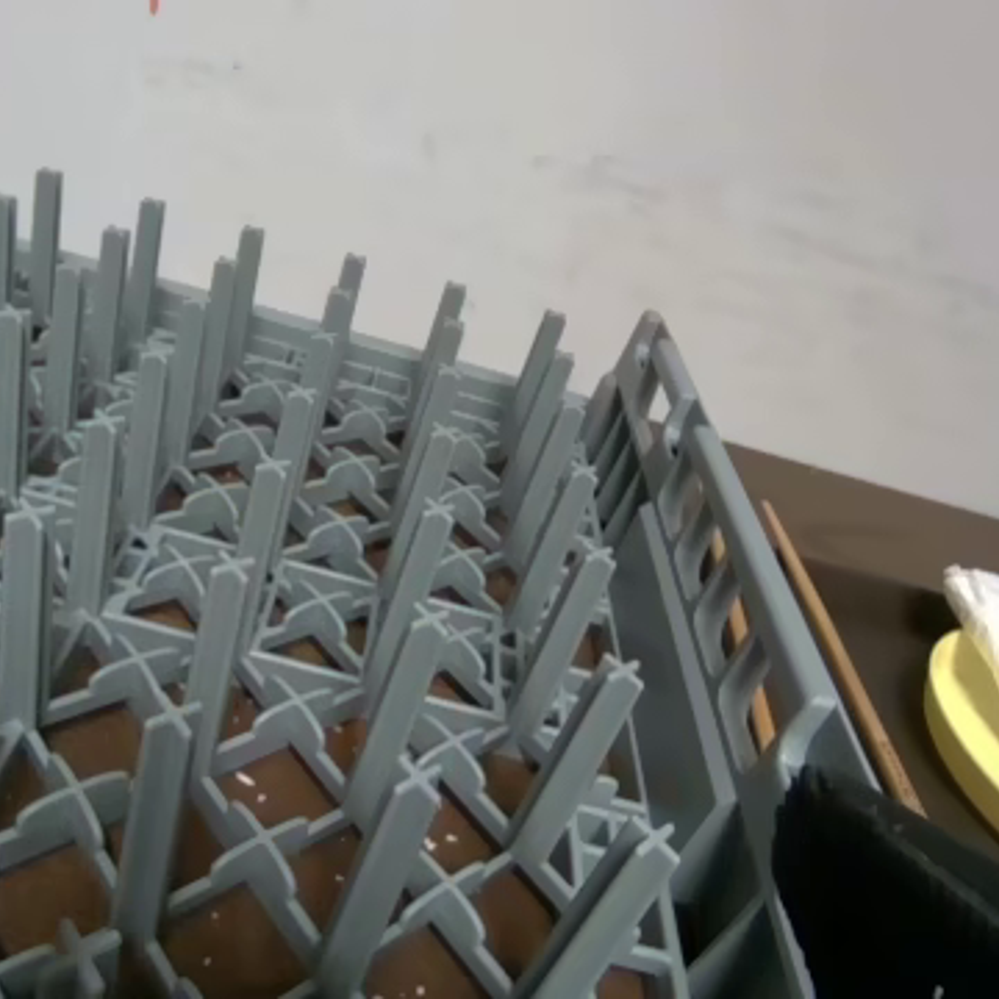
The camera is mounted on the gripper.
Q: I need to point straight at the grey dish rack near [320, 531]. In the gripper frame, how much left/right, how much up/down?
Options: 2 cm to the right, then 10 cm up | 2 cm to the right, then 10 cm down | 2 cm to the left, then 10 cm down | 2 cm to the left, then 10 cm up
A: 2 cm to the left, then 10 cm down
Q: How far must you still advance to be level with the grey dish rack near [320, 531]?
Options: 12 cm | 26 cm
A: 26 cm
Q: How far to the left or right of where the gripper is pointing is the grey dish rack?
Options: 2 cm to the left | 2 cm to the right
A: 2 cm to the left
